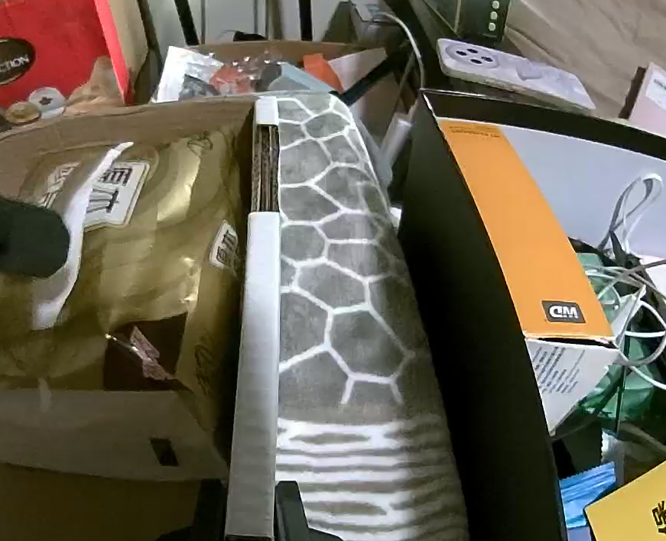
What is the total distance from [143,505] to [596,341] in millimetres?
156

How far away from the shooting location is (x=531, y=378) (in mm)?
117

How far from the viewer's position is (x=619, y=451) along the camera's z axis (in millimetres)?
175

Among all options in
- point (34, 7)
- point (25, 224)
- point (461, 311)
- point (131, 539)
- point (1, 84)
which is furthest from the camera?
point (1, 84)

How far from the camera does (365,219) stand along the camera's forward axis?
0.764 feet

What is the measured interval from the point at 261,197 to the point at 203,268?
32mm

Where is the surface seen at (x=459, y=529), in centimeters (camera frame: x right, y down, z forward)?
(4.6, 8.2, 13.6)

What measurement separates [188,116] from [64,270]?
0.102 metres

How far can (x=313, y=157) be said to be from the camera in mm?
266

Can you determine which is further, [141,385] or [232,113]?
[232,113]

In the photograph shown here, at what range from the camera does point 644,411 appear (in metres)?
0.191

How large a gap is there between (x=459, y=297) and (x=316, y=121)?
0.170 metres

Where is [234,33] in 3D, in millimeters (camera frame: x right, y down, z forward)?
(-194, -549, 960)

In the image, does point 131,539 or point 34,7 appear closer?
point 131,539

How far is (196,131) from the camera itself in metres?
0.192

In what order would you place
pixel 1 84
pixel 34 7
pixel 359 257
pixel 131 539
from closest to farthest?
pixel 131 539 < pixel 359 257 < pixel 34 7 < pixel 1 84

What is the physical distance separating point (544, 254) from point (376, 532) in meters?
0.111

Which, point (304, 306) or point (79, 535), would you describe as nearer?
point (79, 535)

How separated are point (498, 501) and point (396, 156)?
1.461 feet

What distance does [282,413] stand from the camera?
6.35 inches

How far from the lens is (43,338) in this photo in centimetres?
10.4

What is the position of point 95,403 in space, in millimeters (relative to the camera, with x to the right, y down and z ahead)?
(-58, 32, 102)

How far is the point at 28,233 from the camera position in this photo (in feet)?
0.330
